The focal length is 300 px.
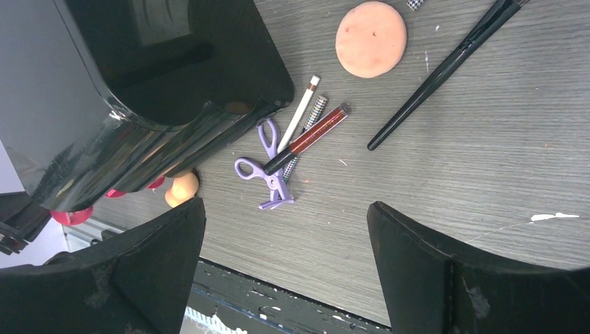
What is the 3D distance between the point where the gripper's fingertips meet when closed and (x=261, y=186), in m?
0.216

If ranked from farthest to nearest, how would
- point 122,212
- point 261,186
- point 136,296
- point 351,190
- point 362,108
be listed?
point 122,212 → point 261,186 → point 351,190 → point 362,108 → point 136,296

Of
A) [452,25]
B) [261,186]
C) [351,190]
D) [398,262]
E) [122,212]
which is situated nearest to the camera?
[398,262]

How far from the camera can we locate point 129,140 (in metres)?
0.178

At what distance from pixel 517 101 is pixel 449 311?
0.671 feet

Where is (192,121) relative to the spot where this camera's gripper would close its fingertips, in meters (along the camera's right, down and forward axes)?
(-0.059, -0.049, 0.040)

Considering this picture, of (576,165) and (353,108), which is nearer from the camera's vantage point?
(576,165)

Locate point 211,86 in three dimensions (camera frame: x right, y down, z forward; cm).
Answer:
(-5.4, -5.7, 20.3)

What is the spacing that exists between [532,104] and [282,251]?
11.20 inches

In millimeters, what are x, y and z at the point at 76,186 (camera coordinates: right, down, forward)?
(-159, 11, 220)

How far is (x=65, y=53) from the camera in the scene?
16.1cm

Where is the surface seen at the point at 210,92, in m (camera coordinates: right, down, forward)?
(-0.054, -0.052, 0.201)

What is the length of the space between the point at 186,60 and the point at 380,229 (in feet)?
0.504

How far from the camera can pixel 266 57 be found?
27.1cm

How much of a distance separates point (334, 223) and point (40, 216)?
0.390 meters

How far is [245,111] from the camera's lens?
237 mm

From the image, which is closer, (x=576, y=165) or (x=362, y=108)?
(x=576, y=165)

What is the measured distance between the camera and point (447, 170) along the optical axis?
250mm

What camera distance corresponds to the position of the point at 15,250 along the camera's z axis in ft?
1.247

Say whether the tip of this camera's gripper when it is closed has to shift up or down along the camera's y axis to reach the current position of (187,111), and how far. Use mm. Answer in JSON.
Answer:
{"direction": "up", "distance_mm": 54}

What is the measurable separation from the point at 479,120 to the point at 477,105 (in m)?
0.012

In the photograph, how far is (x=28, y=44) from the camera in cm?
18.1

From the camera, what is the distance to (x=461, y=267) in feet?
0.227

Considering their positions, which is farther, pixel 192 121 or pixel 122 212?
pixel 122 212

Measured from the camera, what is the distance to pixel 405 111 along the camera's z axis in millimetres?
249

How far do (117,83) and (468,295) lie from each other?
0.557 feet

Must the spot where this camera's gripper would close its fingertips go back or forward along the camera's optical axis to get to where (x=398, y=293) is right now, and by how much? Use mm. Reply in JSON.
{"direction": "back", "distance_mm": 42}
